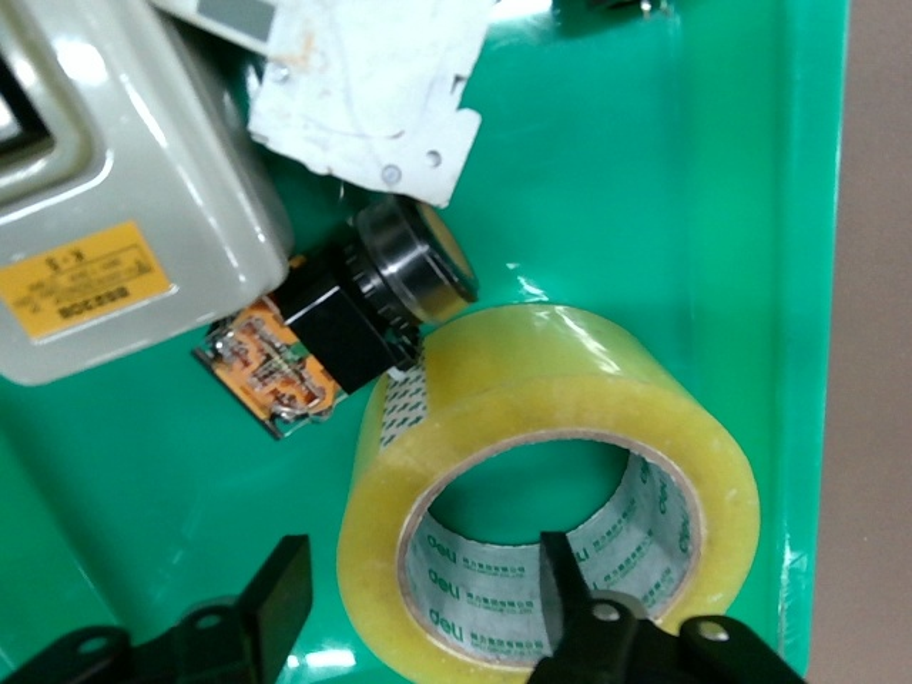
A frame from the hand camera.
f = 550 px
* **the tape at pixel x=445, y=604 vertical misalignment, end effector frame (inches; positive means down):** +0.6
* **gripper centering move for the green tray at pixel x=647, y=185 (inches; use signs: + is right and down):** +2.5, -4.3
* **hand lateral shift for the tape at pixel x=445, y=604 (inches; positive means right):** +0.2
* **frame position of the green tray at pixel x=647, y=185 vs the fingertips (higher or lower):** higher
